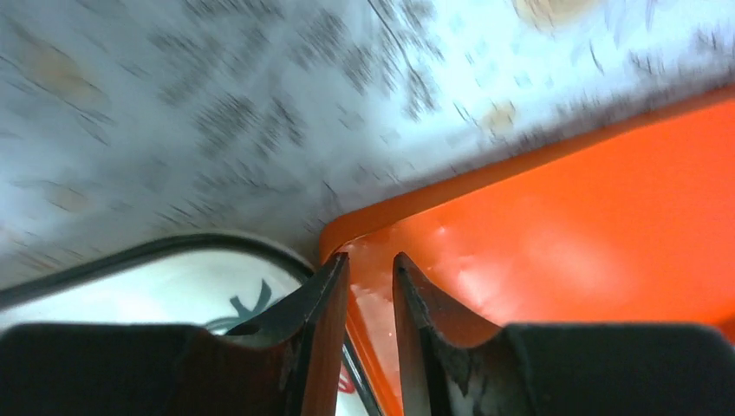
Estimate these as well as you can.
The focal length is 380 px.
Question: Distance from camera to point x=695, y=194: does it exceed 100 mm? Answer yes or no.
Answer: Yes

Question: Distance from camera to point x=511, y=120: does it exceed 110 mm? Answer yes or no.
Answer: Yes

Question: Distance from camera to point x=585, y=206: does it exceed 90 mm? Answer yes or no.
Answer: Yes

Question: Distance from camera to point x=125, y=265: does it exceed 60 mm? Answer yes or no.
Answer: Yes

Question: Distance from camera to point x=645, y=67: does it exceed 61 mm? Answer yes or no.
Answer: Yes

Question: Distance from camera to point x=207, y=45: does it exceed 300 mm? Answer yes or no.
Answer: No

